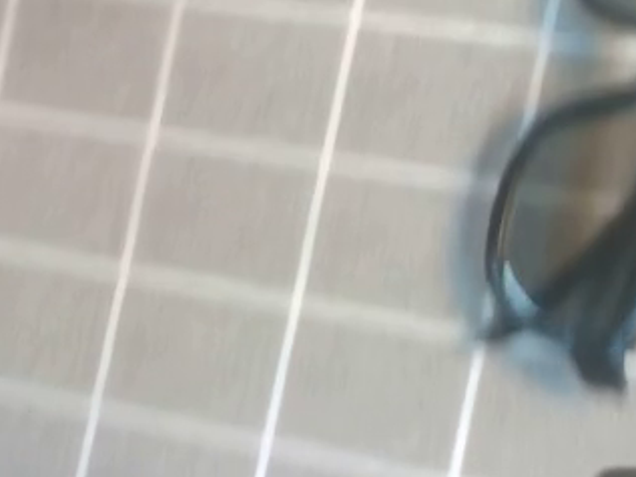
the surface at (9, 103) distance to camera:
34.2 centimeters.
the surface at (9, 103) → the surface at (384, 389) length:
13.4 centimeters.
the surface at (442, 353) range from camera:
31.3 centimeters.
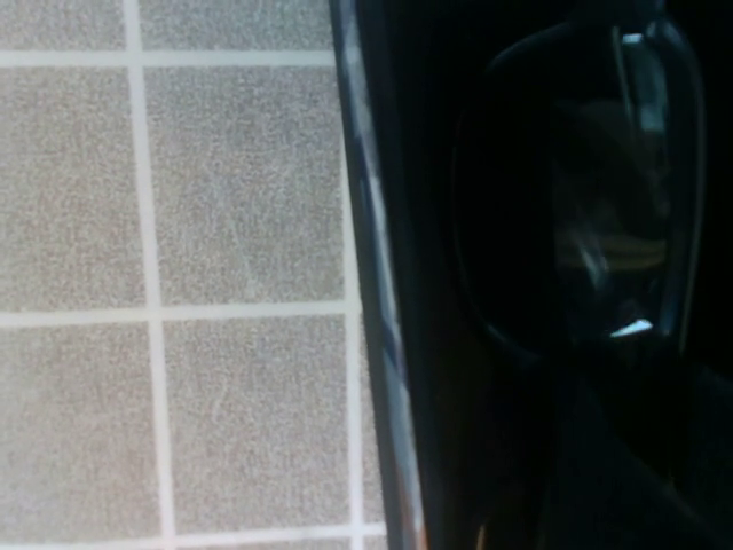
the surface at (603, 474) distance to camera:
6.8 centimeters.
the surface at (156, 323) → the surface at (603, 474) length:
9.7 centimeters.
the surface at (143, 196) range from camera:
13.6 centimeters.
